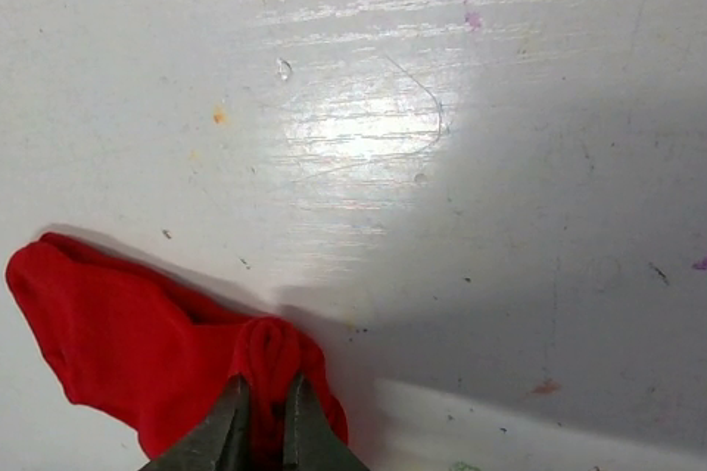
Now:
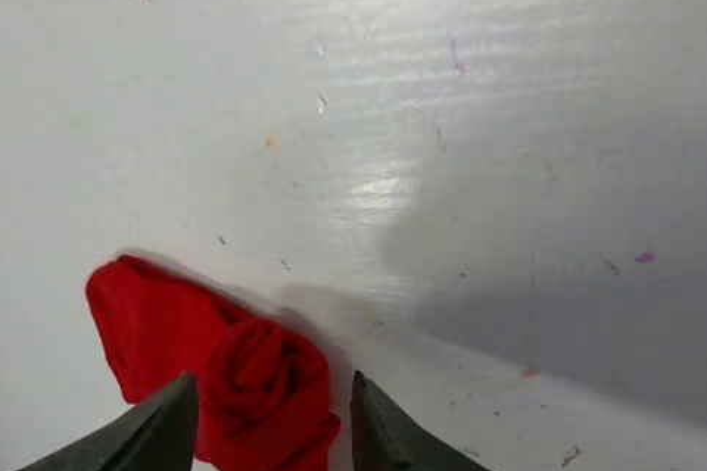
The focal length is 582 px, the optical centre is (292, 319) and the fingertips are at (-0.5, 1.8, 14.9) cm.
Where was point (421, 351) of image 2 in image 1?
[414, 361]
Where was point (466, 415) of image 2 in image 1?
[465, 430]
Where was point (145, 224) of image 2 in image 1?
[71, 214]
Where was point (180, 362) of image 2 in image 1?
[130, 358]
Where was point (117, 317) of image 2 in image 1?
[47, 306]
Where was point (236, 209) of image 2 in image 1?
[181, 199]
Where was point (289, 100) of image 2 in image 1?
[241, 63]
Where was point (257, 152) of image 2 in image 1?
[202, 129]
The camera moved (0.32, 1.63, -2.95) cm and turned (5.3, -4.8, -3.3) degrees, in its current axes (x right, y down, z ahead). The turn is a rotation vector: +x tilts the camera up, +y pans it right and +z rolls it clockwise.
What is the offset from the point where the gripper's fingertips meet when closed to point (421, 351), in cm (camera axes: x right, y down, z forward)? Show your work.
Same point in image 1: (414, 361)
Lens distortion: small
With the camera's turn undone = (414, 361) rotated by (-5.3, 4.8, 3.3) degrees = (463, 426)
Disparity in y = 426 - 351 = 75 px
Pixels from centre = 426 - 319 = 107 px
Depth = (focal length · move down - pixels from centre · move ahead) / disparity = (582 · 1.63 - 107 · (-2.95)) / 75 = (948.66 - (-315.65)) / 75 = 1264.31 / 75 = 16.9 cm
Right of the camera = (x - centre x) · depth / focal length = (421 - 292) · 16.9 / 582 = 3.7 cm
Down from the camera = (y - centre y) · depth / focal length = (351 - 319) · 16.9 / 582 = 0.9 cm
Offset = (right, down, depth) - fingertips = (3.7, 0.9, 16.9) - (-0.5, 1.8, 14.9) = (4.2, -0.9, 2.0) cm
Between the fingers? no
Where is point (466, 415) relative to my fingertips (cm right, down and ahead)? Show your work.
Same point in image 1: (465, 430)
Lens distortion: small
With the camera's turn undone = (465, 430) rotated by (-5.3, 4.8, 3.3) degrees = (516, 503)
Disparity in y = 503 - 415 = 88 px
Pixels from centre = 503 - 319 = 184 px
Depth = (focal length · move down - pixels from centre · move ahead) / disparity = (582 · 1.63 - 184 · (-2.95)) / 88 = (948.66 - (-542.8)) / 88 = 1491.46 / 88 = 16.9 cm
Right of the camera = (x - centre x) · depth / focal length = (466 - 292) · 16.9 / 582 = 5.1 cm
Down from the camera = (y - centre y) · depth / focal length = (415 - 319) · 16.9 / 582 = 2.8 cm
Offset = (right, down, depth) - fingertips = (5.1, 2.8, 16.9) - (-0.5, 1.8, 14.9) = (5.6, 1.0, 2.0) cm
Between the fingers? no
